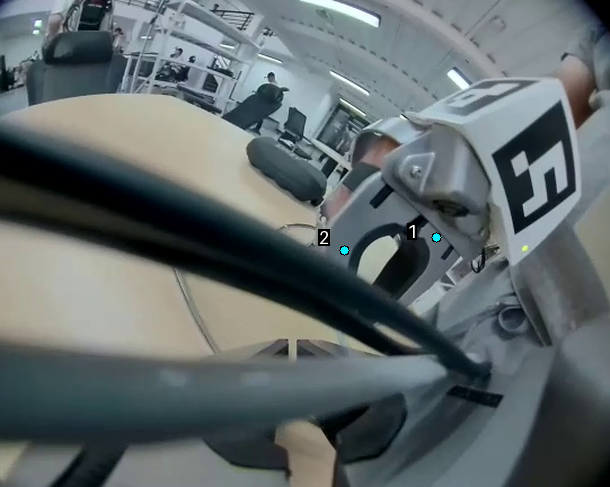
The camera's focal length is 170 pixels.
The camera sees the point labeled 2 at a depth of 11 centimeters.
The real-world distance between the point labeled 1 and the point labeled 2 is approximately 7 centimeters.
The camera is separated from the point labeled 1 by 11 centimeters.
